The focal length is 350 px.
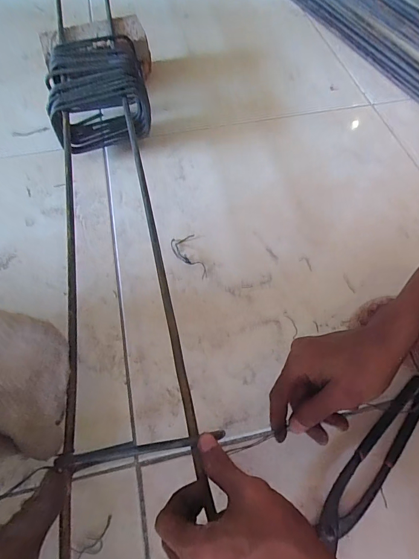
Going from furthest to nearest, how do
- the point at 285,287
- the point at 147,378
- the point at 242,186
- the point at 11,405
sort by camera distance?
the point at 242,186 > the point at 285,287 > the point at 147,378 > the point at 11,405

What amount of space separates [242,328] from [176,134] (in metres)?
0.352

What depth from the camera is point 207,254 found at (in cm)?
47.4

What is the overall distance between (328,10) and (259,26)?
0.141 m

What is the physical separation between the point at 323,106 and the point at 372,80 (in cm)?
10.7

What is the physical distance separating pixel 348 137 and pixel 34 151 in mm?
514

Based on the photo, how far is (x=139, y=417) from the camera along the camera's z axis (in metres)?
0.379

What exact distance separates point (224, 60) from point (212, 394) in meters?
0.575

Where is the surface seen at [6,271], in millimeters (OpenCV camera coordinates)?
(-267, -10, 454)

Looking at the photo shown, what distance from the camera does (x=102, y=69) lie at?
0.479m

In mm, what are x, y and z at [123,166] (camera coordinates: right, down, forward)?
(-134, -175, 537)

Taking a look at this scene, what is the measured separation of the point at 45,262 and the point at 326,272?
0.379 m

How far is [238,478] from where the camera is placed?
244 mm

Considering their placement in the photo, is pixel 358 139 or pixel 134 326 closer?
pixel 134 326

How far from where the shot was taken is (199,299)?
1.467 feet

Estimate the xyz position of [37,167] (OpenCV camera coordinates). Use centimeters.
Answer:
(-26.6, -17.3, 53.4)

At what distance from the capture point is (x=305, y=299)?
44.9cm

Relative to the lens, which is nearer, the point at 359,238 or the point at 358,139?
the point at 359,238

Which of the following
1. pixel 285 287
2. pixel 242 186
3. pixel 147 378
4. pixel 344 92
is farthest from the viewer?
pixel 344 92

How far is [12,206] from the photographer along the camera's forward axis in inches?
19.61

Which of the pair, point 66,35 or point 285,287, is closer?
point 285,287

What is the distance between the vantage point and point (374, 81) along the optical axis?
25.82 inches

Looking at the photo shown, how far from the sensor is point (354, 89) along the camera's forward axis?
0.654 meters
